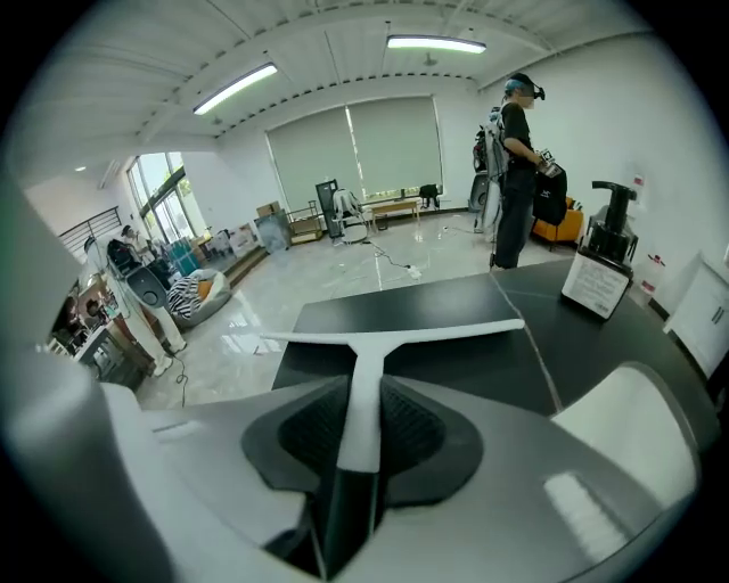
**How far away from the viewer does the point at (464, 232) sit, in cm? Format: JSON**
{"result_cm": 246.0}

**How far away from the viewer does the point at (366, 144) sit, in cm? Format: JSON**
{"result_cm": 297.9}

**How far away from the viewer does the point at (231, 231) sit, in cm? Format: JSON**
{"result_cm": 324.1}

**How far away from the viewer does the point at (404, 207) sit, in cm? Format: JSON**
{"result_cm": 304.0}

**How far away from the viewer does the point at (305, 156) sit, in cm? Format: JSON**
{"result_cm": 307.1}

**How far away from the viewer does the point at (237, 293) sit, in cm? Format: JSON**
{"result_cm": 231.5}

